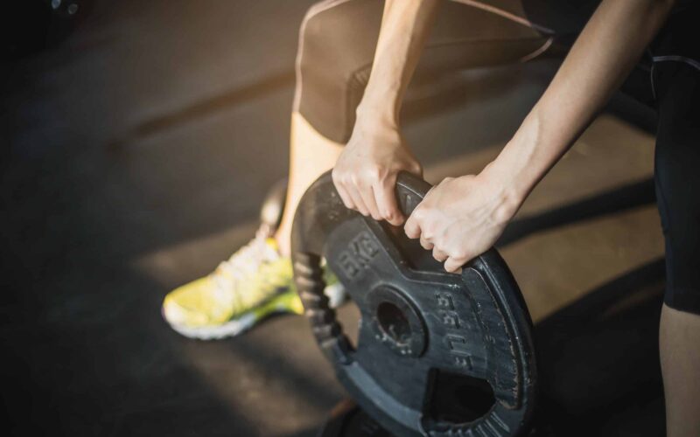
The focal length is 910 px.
Q1. Depth to the shoe sole located at [253, 318], please. [m] No need to be exact.
A1. 1.3 m.

Q2. How far away from the viewer does the yellow running shoe located at [239, 294] sit in m? No need to be exact.
A2. 1.3 m.

Q3. Between pixel [654, 258] and pixel [682, 129], what's closest to the camera?
A3. Pixel [682, 129].

Q4. Can you tell how far pixel [272, 172] is from the camera in m? No need to be exact.
A4. 1.6 m.

Q5. Camera-to-pixel [391, 112] range in m? No need to be exact.
A5. 1.0 m.

